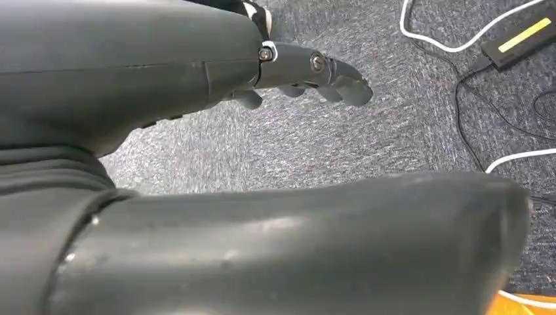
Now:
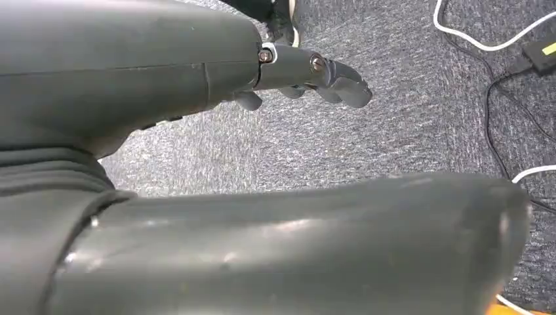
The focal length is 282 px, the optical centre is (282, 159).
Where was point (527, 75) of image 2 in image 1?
[489, 71]
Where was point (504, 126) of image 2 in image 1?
[474, 121]
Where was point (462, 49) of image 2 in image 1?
[429, 52]
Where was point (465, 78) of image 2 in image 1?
[435, 79]
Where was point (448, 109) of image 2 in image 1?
[422, 109]
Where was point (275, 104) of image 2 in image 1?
[260, 118]
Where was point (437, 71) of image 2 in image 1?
[408, 74]
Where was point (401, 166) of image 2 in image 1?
[384, 167]
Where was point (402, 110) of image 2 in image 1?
[380, 113]
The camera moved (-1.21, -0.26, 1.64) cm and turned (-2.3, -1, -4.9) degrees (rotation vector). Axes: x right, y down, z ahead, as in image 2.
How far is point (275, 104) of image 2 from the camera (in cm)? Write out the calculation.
Same point in image 1: (260, 118)
Lens distortion: small
Without the rotation = (260, 118) rotated by (2.3, 1, 4.9) degrees = (269, 105)
Disparity in x = 269 - 275 = -6 px, too small to triangulate
Depth by eye: about 50.5 cm
